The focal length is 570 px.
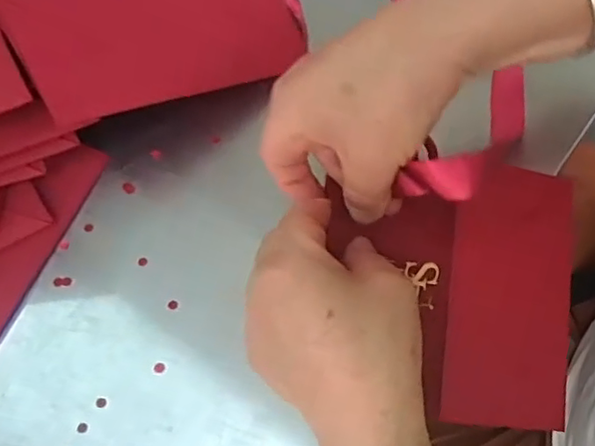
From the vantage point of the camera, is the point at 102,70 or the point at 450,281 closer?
the point at 450,281

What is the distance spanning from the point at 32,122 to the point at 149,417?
0.156m

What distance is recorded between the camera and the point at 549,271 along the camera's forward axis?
29.1 centimetres

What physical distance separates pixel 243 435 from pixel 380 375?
105mm

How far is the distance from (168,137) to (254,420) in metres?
0.169

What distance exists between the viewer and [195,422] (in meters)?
0.301

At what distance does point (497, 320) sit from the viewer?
0.948 feet

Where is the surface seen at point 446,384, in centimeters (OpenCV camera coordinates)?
(7.6, 8.3, 27.7)

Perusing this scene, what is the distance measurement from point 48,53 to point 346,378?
0.743ft

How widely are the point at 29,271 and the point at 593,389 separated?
0.344m

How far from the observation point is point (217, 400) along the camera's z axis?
0.304 meters

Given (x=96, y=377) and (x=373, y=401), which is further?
(x=96, y=377)

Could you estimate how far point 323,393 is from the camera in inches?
9.05

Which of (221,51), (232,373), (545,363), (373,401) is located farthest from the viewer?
(221,51)

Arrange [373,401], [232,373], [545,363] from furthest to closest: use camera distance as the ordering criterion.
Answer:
[232,373] → [545,363] → [373,401]

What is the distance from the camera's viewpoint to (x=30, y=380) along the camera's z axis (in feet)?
1.066

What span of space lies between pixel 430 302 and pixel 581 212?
0.247 m

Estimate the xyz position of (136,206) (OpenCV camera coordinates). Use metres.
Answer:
(-0.084, -0.007, 0.351)

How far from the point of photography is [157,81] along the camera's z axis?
33.4 cm

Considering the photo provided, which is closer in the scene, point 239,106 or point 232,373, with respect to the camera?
point 232,373

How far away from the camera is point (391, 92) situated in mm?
234

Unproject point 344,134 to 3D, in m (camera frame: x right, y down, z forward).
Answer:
(0.022, -0.037, 0.250)

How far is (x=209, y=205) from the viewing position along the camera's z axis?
1.139 ft
